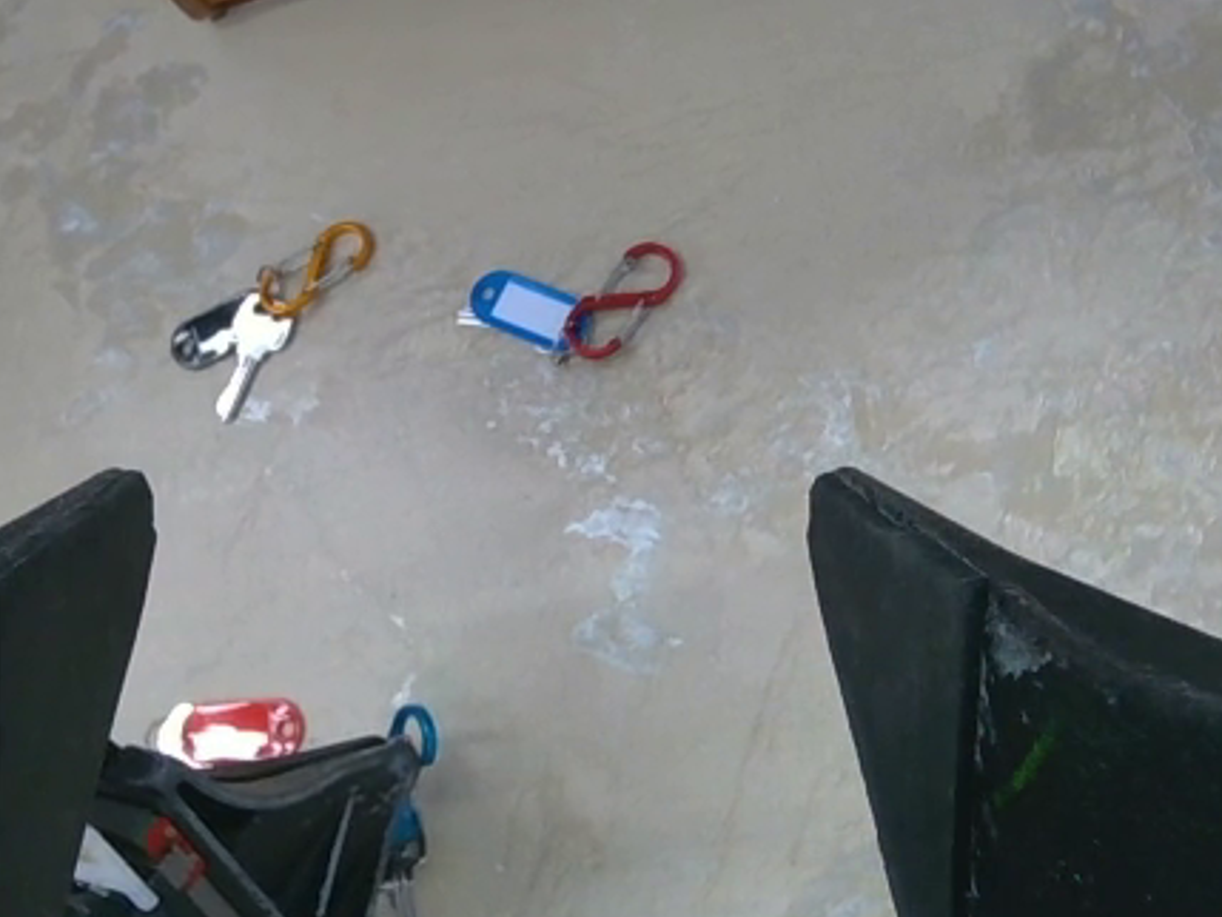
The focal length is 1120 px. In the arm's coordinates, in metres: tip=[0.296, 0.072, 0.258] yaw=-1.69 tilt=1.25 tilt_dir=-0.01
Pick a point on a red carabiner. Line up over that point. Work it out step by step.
Red carabiner: at (642, 303)
Going straight down, the gripper lands at: (721, 659)
Offset right in the image ≈ -0.019 m
Offset up in the image ≈ 0.126 m
Image right, in the arm's axes = (cos(yaw), sin(yaw)) = (cos(-1.69), sin(-1.69)) = (-0.119, -0.993)
Image up, in the arm's axes = (-sin(yaw), cos(yaw)) = (0.993, -0.119)
Move = offset right · image right + offset up · image up = -0.019 · (-0.119, -0.993) + 0.126 · (0.993, -0.119) = (0.127, 0.004) m
Goal = tip + move = (0.296, 0.072) + (0.127, 0.004) = (0.423, 0.076) m
Distance to move = √(0.127² + 0.004²) = 0.127 m
Lined up already (within 0.02 m)? 0.127 ≥ 0.02, so no
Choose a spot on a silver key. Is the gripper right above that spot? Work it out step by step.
Silver key: at (260, 334)
Going straight down, the gripper lands at: (721, 659)
Offset right in the image ≈ -0.173 m
Offset up in the image ≈ 0.132 m
Image right, in the arm's axes = (cos(yaw), sin(yaw)) = (cos(-1.69), sin(-1.69)) = (-0.119, -0.993)
Image up, in the arm's axes = (-sin(yaw), cos(yaw)) = (0.993, -0.119)
Move = offset right · image right + offset up · image up = -0.173 · (-0.119, -0.993) + 0.132 · (0.993, -0.119) = (0.152, 0.156) m
Goal = tip + move = (0.296, 0.072) + (0.152, 0.156) = (0.448, 0.228) m
Distance to move = √(0.152² + 0.156²) = 0.218 m
Lined up (within 0.02 m)? 0.218 ≥ 0.02, so no
